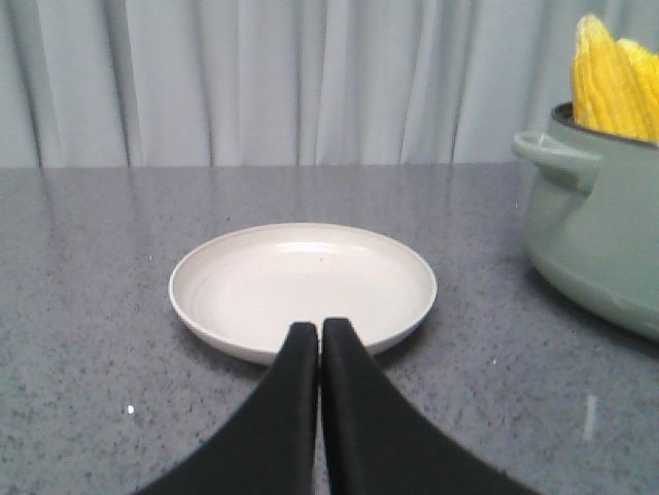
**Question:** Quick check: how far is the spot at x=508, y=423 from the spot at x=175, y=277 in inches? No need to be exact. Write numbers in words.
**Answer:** Nine inches.

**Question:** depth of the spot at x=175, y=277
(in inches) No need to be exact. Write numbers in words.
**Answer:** Fifteen inches.

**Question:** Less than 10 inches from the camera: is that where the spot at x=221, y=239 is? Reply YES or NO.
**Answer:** NO.

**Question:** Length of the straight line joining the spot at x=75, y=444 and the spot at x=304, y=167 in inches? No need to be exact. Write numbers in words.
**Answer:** Twenty-two inches.

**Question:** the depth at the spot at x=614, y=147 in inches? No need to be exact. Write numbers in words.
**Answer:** Thirteen inches.

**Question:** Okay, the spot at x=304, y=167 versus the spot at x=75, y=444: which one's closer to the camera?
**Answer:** The spot at x=75, y=444.

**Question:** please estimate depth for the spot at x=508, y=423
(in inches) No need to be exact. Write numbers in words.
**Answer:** Eleven inches.

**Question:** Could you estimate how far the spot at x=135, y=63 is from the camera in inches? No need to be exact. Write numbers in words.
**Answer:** Twenty-seven inches.

